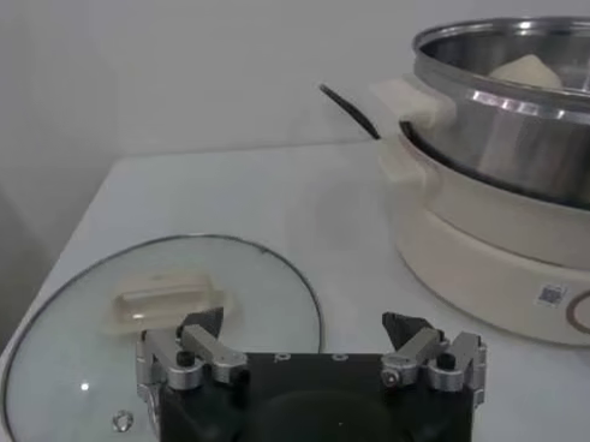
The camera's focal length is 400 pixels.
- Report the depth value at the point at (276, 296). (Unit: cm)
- about 40 cm
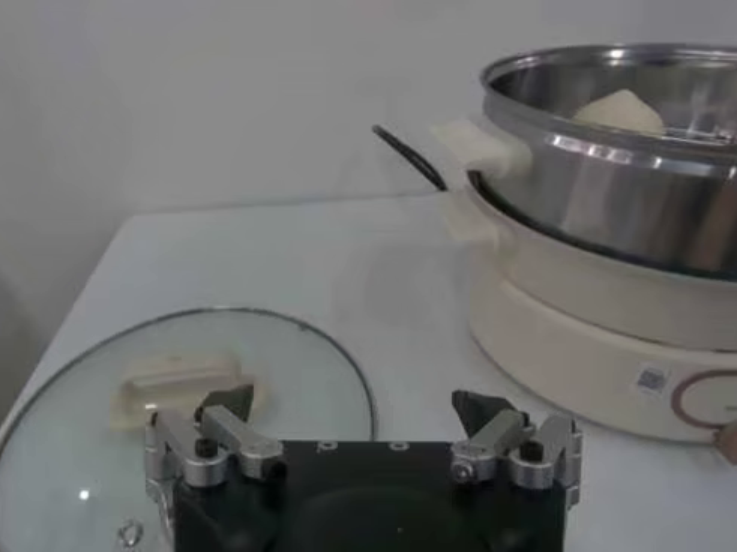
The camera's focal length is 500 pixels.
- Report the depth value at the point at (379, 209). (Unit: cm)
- about 68 cm
